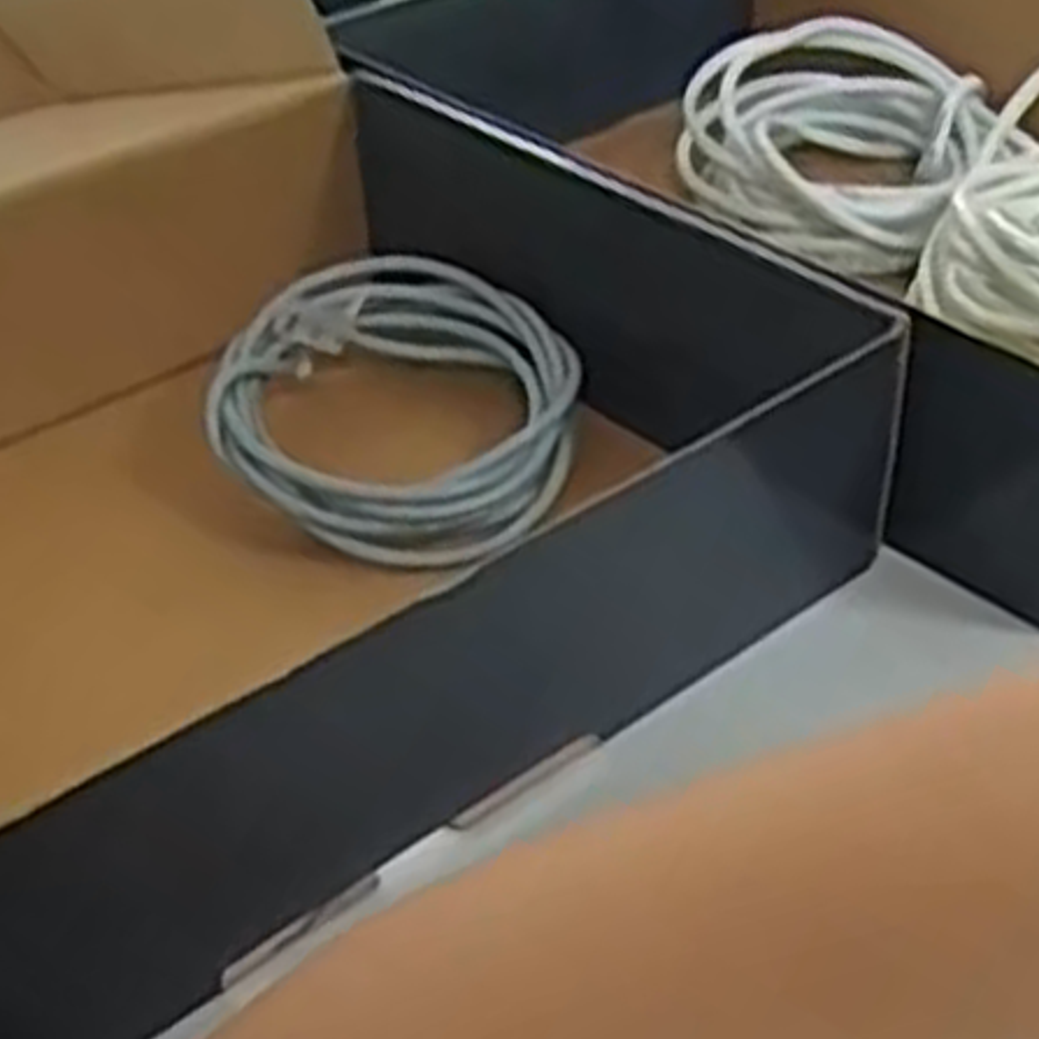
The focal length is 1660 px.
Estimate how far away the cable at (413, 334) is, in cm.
51.0
